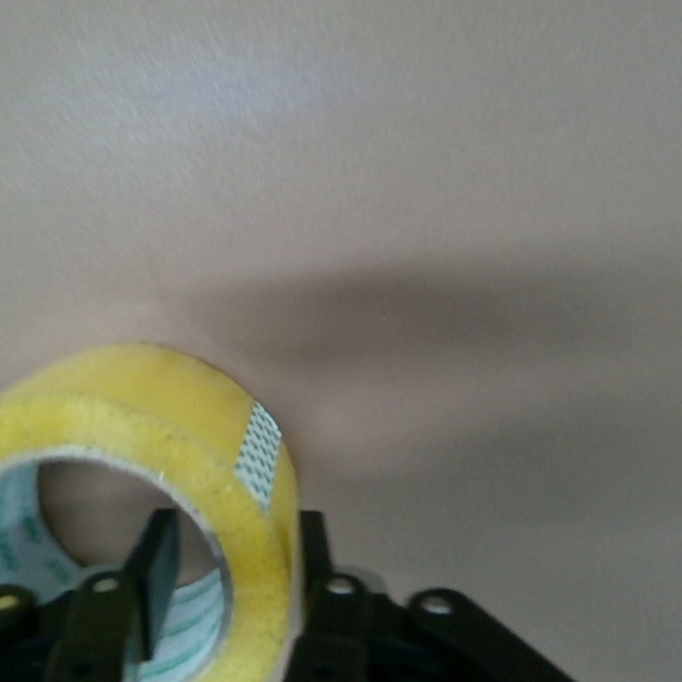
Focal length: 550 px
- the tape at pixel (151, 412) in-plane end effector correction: 0.8 inches to the left, 1.8 inches up
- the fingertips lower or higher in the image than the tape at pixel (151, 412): lower
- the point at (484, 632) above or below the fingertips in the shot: below
